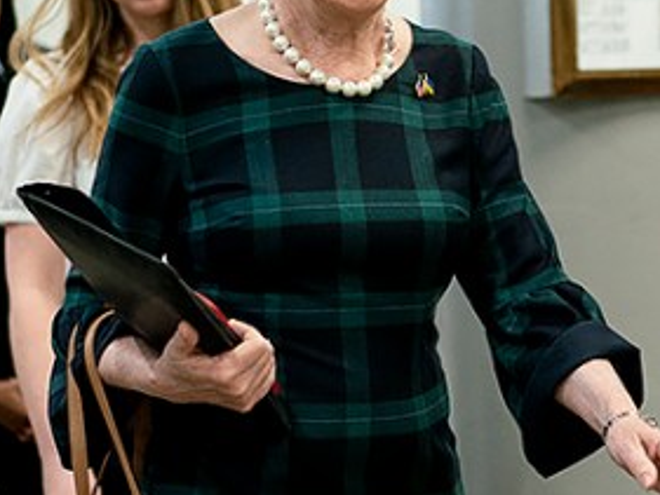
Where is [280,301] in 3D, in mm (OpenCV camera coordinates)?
(-56, 61, 2706)

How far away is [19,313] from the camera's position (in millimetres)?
3880

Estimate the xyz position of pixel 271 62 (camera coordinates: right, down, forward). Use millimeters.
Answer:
(-68, -216, 2779)

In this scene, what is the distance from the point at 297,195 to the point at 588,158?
6.09 feet

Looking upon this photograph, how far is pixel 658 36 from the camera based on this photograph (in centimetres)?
445

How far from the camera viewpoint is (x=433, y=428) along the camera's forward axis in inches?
109

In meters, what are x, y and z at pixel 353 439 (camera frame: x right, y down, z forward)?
(0.03, 0.22, 2.69)

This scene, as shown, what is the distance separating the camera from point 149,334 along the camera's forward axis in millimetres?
2543

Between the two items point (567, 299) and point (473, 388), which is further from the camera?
point (473, 388)

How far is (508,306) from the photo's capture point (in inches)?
110

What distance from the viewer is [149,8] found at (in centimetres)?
395

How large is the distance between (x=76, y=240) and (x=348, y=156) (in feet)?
1.39

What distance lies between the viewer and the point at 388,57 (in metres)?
2.83

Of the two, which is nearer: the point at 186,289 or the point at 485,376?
the point at 186,289

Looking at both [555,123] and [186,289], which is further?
[555,123]

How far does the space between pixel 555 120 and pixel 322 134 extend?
5.86 feet

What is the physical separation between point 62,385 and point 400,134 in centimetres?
49

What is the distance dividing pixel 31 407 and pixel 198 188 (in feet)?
4.27

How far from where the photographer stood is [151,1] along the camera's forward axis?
3941mm

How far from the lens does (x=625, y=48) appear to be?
175 inches

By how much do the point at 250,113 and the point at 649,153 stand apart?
1878 mm
